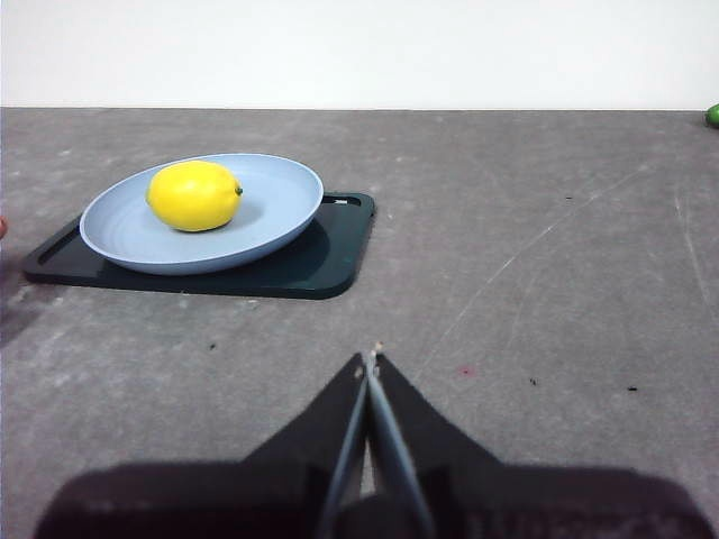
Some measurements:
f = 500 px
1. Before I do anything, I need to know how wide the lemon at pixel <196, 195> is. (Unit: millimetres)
Around 73mm
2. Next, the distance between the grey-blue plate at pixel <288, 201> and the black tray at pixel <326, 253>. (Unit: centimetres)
Around 8.3cm
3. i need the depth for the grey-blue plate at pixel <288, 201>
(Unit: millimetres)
Around 458mm
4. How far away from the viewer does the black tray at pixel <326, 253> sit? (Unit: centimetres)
Around 40.3cm
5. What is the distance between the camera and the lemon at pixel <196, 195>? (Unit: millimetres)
Around 398mm
